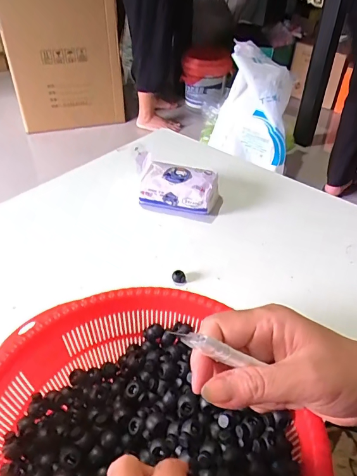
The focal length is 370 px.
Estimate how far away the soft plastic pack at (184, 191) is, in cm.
56.3
